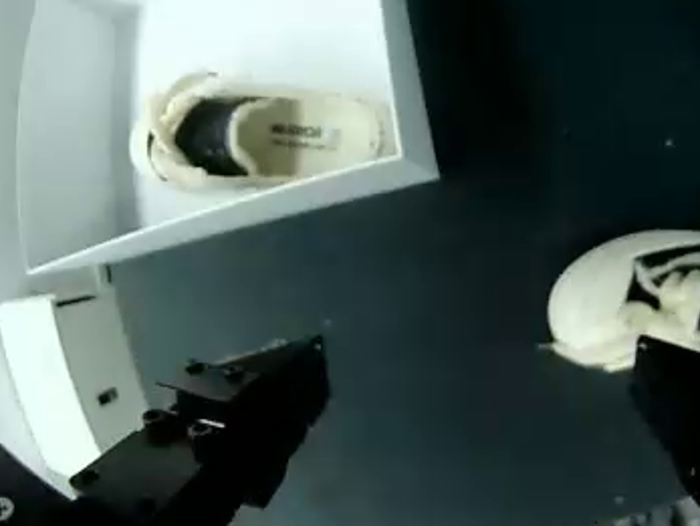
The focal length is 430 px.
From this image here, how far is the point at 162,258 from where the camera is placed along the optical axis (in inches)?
16.97

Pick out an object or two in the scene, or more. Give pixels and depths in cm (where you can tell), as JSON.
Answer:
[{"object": "white box", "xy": [408, 65]}, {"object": "shoe", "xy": [698, 295], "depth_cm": 20.2}]

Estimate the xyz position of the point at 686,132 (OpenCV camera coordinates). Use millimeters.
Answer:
(270, -103, 255)

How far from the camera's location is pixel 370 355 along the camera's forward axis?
0.367m

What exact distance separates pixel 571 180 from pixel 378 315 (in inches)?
7.63

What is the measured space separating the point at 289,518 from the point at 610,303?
1.375 feet

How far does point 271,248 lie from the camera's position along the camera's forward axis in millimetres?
384

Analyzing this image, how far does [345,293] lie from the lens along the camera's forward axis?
0.366m

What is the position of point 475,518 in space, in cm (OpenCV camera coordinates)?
(10.2, 26.2, 36.3)

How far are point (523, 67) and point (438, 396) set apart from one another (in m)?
0.287

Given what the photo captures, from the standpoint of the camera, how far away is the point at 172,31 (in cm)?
40.4

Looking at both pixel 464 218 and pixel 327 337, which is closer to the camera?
pixel 464 218

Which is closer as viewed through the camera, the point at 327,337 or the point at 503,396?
the point at 503,396

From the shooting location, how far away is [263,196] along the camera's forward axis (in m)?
0.224

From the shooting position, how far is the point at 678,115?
0.840ft

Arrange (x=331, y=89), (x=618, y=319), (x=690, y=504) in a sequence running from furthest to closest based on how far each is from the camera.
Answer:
(x=690, y=504) → (x=331, y=89) → (x=618, y=319)

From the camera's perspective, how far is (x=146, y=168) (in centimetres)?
36.7

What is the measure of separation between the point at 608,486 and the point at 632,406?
3.70 inches
